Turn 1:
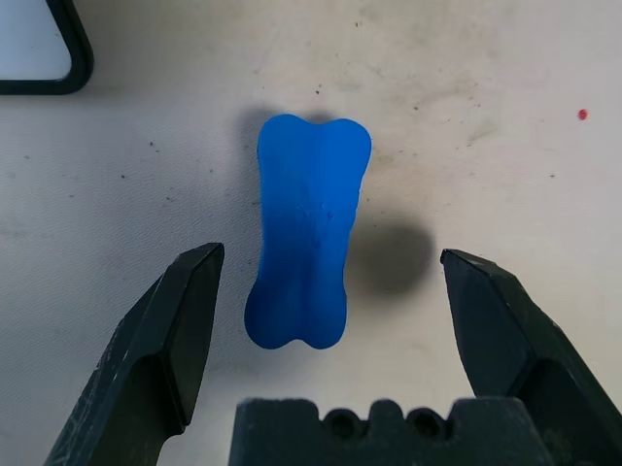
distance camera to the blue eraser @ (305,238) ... 11.7 cm.
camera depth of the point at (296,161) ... 11.6 cm.
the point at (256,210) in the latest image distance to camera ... 13.7 cm.
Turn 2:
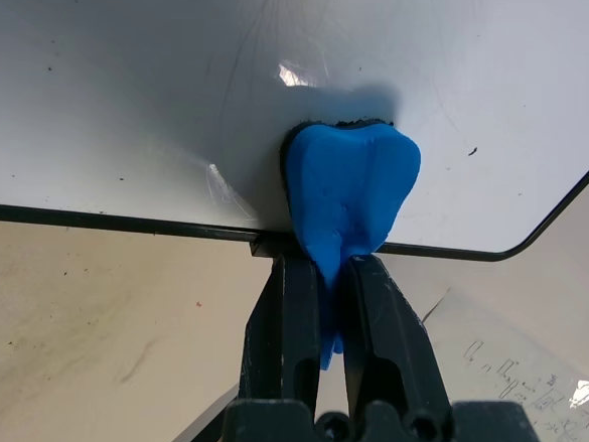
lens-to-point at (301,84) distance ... 10.4 cm.
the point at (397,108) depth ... 11.4 cm.
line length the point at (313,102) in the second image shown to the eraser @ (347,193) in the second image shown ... 2.7 cm.
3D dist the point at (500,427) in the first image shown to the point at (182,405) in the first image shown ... 6.3 cm.
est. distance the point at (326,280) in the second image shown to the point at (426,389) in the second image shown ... 4.3 cm.
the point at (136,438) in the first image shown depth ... 7.1 cm.
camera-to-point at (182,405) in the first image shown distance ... 8.4 cm.
